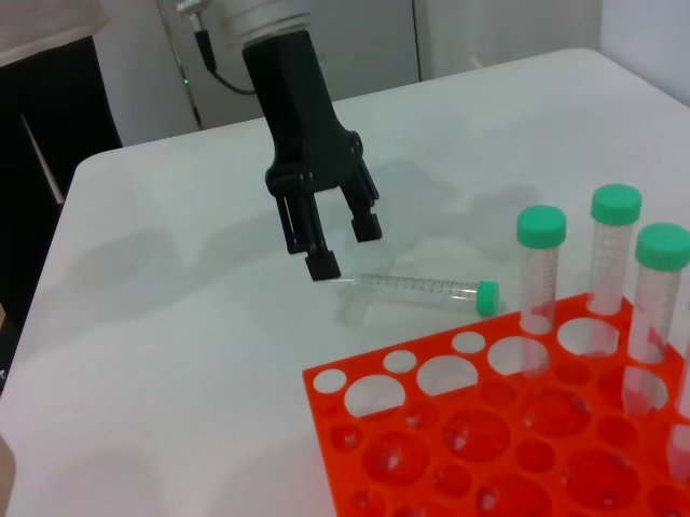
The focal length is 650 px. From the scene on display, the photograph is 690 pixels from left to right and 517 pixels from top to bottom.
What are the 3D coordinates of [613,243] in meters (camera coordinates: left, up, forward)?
(-0.124, 0.008, 0.311)

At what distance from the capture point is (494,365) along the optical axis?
330 mm

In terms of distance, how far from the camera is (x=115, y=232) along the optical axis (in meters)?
0.591

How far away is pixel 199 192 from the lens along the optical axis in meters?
0.631

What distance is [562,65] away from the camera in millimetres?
760

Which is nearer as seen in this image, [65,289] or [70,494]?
[70,494]

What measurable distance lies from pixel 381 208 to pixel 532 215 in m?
0.274

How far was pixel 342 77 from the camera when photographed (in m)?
1.642

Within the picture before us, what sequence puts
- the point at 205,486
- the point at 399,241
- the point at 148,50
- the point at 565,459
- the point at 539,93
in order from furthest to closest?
the point at 148,50 → the point at 539,93 → the point at 399,241 → the point at 205,486 → the point at 565,459

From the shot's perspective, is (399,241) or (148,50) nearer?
(399,241)

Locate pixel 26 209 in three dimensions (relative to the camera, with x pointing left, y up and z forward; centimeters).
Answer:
(62.5, 9.7, 126.5)

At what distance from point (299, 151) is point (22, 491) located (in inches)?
10.08

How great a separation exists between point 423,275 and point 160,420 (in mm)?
208

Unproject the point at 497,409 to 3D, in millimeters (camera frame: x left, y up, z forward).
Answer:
(-67, -69, 301)

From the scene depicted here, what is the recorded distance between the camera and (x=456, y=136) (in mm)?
656

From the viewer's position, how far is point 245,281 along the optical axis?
507 millimetres

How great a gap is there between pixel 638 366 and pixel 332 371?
149 millimetres

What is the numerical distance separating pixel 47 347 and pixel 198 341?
0.113 meters

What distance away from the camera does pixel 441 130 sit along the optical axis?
67.1 cm

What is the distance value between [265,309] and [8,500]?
0.196 meters

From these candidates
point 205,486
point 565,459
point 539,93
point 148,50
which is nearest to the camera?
point 565,459

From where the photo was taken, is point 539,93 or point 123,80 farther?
point 123,80

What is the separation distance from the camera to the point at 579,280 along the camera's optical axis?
1.498 feet
